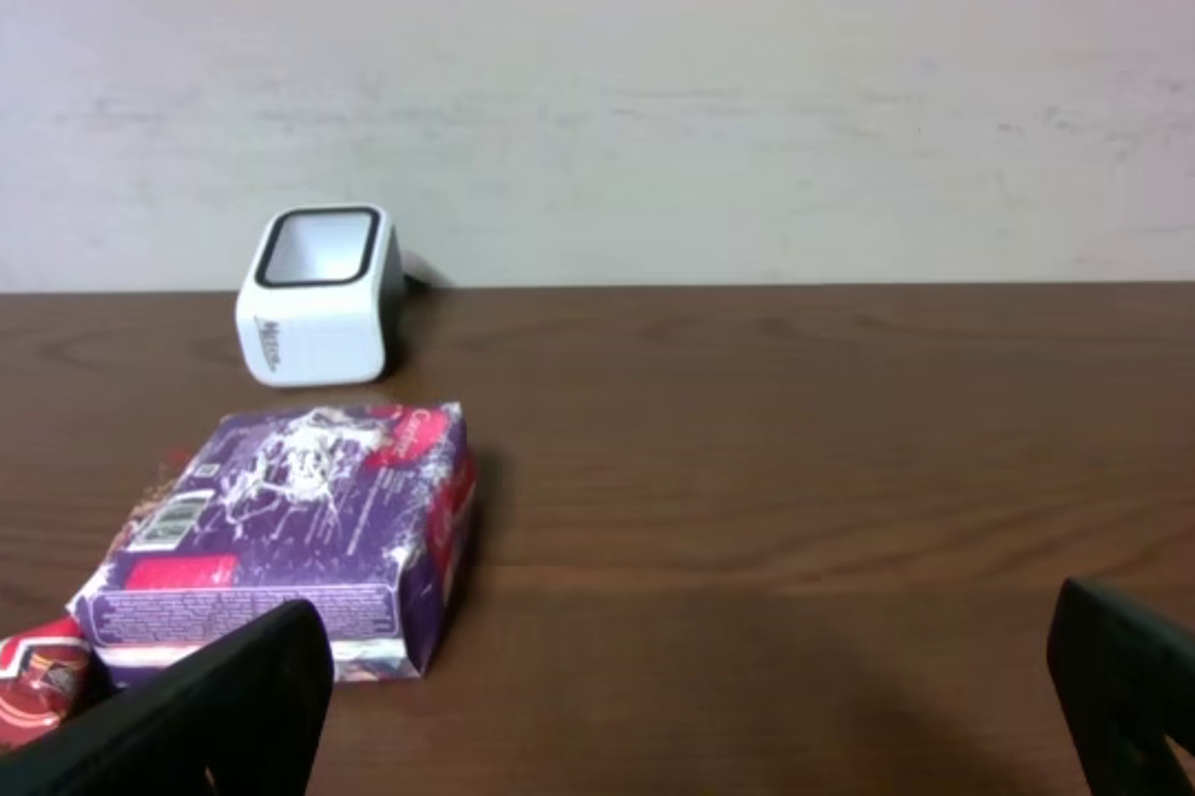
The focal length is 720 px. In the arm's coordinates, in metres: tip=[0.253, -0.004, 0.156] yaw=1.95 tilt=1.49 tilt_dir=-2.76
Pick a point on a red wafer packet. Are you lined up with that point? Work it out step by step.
Red wafer packet: at (27, 671)
Where the gripper would land, going straight down: below the image
Error right in the image ≈ -0.222 m
Error up in the image ≈ 0.099 m
Image right, in the arm's axes = (cos(yaw), sin(yaw)) = (cos(1.95), sin(1.95)) = (-0.370, 0.929)
Image up, in the arm's axes = (-sin(yaw), cos(yaw)) = (-0.929, -0.370)
Move = error right · image right + error up · image up = -0.222 · (-0.370, 0.929) + 0.099 · (-0.929, -0.370) = (-0.010, -0.243) m
Target = tip + move = (0.253, -0.004) + (-0.010, -0.243) = (0.243, -0.247) m
Length of the move = √((-0.010)² + (-0.243)²) = 0.243 m
Lined up (within 0.02 m)? 0.243 ≥ 0.02, so no
